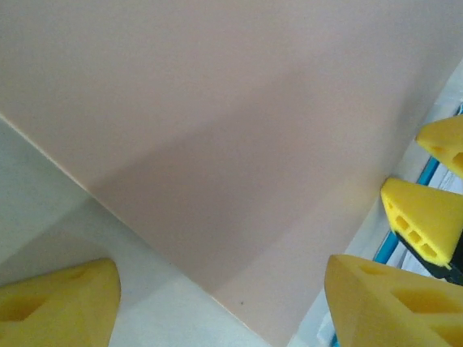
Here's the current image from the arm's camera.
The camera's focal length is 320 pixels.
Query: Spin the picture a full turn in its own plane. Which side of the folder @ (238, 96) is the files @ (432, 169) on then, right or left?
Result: right
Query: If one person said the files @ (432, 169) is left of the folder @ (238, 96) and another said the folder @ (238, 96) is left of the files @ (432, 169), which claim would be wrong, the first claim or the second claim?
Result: the first claim
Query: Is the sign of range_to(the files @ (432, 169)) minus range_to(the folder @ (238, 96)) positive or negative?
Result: positive
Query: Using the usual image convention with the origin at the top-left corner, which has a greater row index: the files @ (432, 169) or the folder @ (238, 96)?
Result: the files
